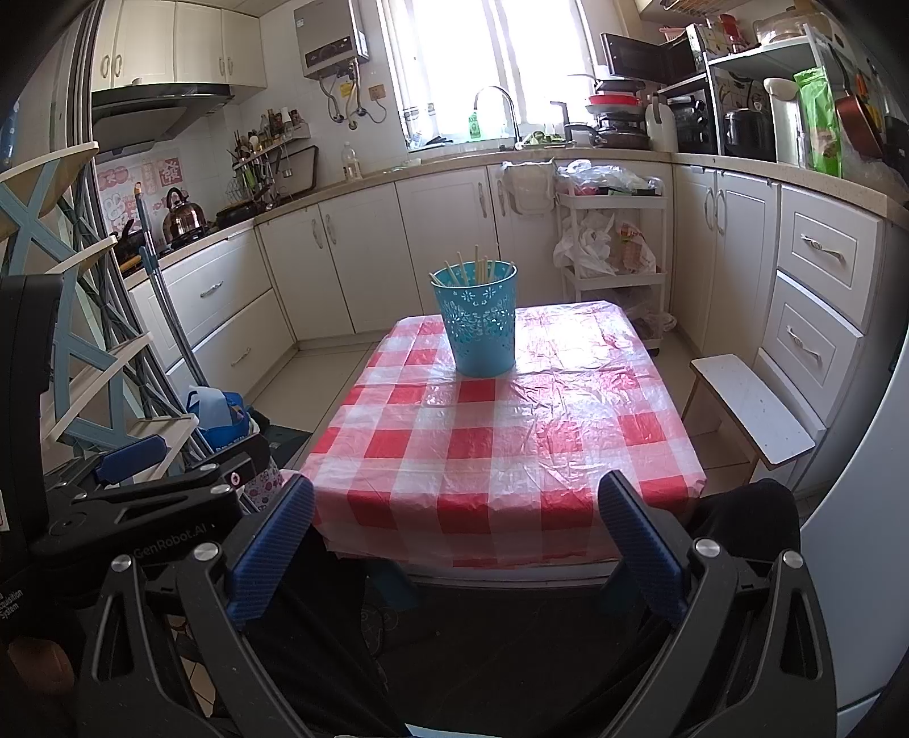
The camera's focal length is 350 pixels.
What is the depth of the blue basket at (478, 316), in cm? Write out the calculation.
True size ≈ 10.8 cm
Edges: (443, 319), (515, 319)
Apparent size = 515 − 443 = 72 px
Depth = focal length × true size / apparent size = 350 × 10.8 / 72 = 52.5 cm
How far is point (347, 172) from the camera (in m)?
1.598
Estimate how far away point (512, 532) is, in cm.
35.3
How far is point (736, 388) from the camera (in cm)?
63.5
